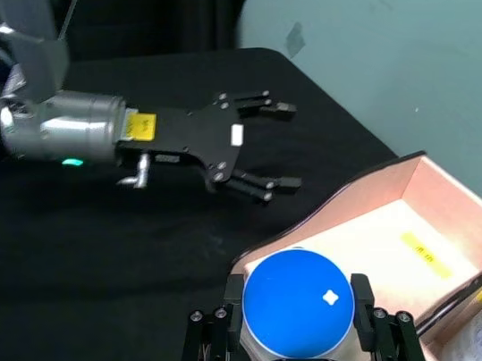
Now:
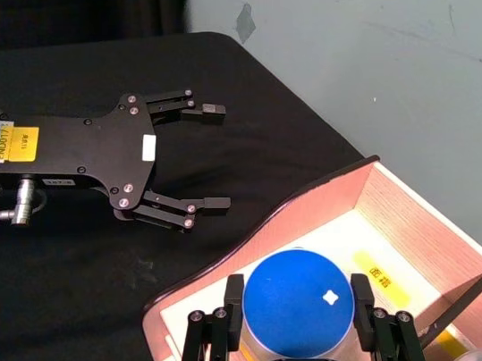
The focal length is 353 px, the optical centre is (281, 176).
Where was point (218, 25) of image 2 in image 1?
[268, 42]
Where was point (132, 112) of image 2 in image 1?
[223, 106]
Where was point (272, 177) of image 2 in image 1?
[321, 175]
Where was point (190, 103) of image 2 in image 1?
[267, 101]
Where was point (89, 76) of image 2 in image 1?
[160, 83]
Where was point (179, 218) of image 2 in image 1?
[260, 192]
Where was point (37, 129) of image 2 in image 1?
[154, 115]
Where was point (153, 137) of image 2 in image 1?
[240, 126]
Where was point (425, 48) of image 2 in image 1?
[466, 64]
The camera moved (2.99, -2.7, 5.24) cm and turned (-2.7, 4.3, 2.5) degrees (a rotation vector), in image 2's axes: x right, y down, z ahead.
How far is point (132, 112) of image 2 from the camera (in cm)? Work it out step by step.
In image 1: (223, 106)
Lens distortion: small
Corrected for the turn = (223, 106) rotated by (2.7, -4.3, -2.5) degrees = (191, 91)
Parallax in x = 191 - 132 = 59 px
Pixels from centre = 191 - 281 = -90 px
Depth = (focal length * move right - pixels from centre * move ahead) / parallax = (353 * 2.99 - (-90) * 5.24) / 59 = (1055.47 - (-471.6)) / 59 = 1527.07 / 59 = 25.9 cm
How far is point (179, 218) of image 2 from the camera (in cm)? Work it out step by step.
In image 1: (260, 192)
Lens distortion: small
Corrected for the turn = (260, 192) rotated by (2.7, -4.3, -2.5) degrees = (234, 177)
Parallax in x = 234 - 179 = 55 px
Pixels from centre = 234 - 281 = -47 px
Depth = (focal length * move right - pixels from centre * move ahead) / parallax = (353 * 2.99 - (-47) * 5.24) / 55 = (1055.47 - (-246.28)) / 55 = 1301.75 / 55 = 23.7 cm
